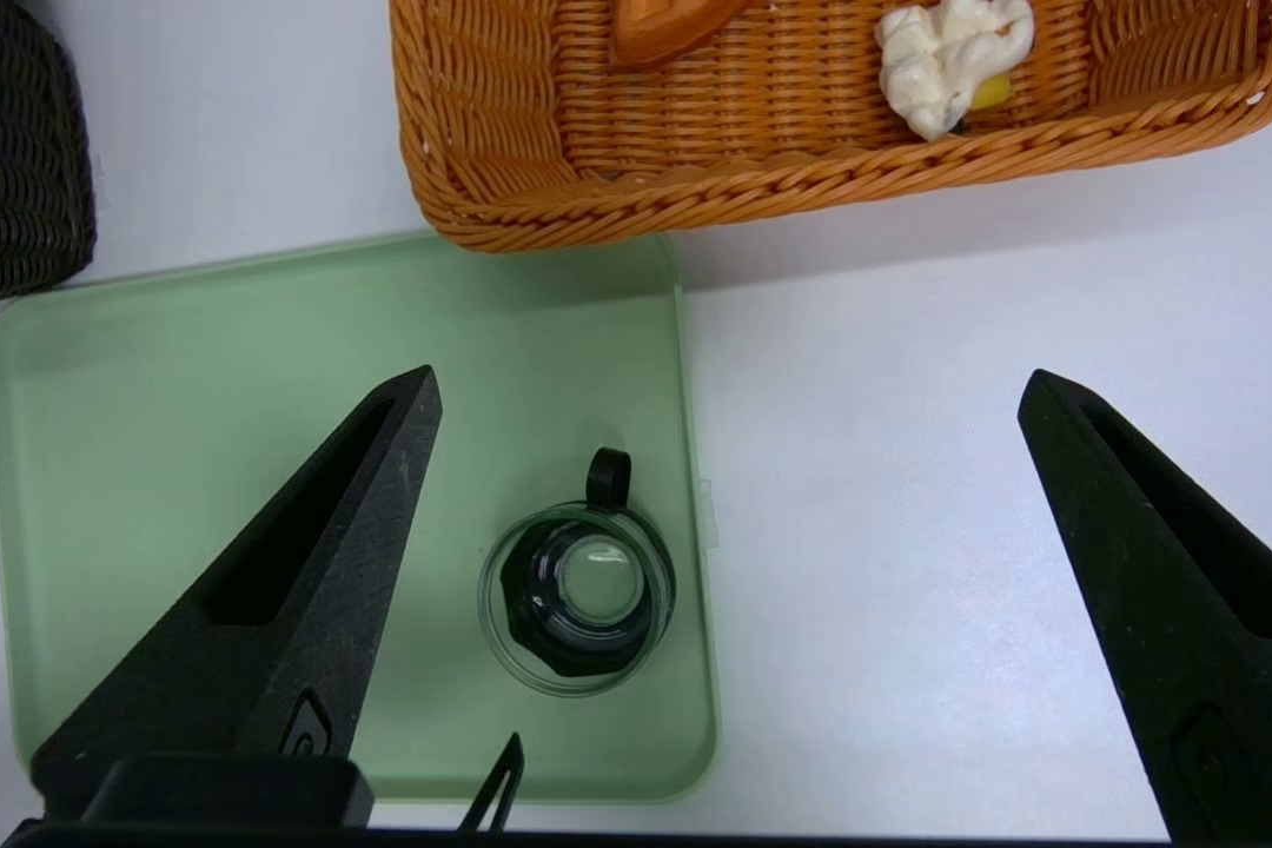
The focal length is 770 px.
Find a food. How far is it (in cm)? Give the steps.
Pixel: (951, 45)
Opposite edges: (882, 75), (1017, 64)
Size in pixels = √((1017 − 882)² + (75 − 64)²) = 135 px
Actual size ≈ 4.8 cm
Depth = focal length × actual size ÷ size in pixels = 770 × 4.8 ÷ 135 = 27.4 cm
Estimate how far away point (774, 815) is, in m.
0.340
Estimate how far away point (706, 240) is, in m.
0.348
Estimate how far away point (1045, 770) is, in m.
0.318
